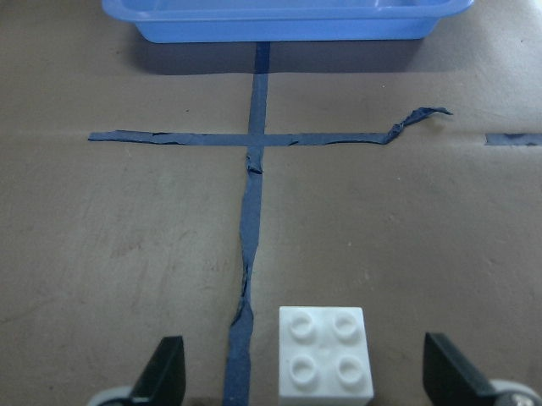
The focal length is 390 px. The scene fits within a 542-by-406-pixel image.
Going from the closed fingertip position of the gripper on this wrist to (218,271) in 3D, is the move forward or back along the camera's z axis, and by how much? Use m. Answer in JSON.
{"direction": "forward", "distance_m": 0.022}

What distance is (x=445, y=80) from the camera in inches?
10.38

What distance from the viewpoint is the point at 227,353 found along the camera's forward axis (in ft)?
0.524

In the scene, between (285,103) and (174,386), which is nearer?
(174,386)

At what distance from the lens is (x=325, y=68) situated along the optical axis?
27.5 cm

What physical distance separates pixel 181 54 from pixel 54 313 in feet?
0.654

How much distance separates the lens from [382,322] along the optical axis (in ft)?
0.544

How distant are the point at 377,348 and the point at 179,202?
11.9cm

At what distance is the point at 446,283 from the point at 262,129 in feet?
0.436

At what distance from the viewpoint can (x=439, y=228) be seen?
0.633 ft

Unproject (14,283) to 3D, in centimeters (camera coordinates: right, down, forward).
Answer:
(-11.9, 3.7, 18.1)

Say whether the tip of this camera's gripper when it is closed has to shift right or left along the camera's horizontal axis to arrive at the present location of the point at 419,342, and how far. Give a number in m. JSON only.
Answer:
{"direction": "right", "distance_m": 0.048}

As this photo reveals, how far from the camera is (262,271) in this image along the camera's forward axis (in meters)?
0.182

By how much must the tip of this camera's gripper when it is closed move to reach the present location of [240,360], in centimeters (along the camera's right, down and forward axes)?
(-2.5, 0.6, -0.2)

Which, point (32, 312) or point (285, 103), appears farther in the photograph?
point (285, 103)

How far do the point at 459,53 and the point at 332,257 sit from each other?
7.70 inches

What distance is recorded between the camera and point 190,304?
0.567 feet

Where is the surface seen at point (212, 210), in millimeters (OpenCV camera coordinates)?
(-31, 4, 204)

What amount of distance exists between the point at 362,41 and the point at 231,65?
0.099 m

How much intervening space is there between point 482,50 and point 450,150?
11.3 cm

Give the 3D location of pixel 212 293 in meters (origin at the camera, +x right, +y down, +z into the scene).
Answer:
(-0.027, 0.040, 0.176)

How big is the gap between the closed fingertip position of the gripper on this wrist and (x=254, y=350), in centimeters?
1.9

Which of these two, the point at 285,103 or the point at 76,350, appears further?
the point at 285,103

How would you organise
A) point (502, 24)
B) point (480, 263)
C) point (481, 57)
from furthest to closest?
1. point (502, 24)
2. point (481, 57)
3. point (480, 263)

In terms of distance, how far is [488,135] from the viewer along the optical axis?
0.231 m

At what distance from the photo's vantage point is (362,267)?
181 millimetres

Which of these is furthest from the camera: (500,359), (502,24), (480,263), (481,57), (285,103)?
(502,24)
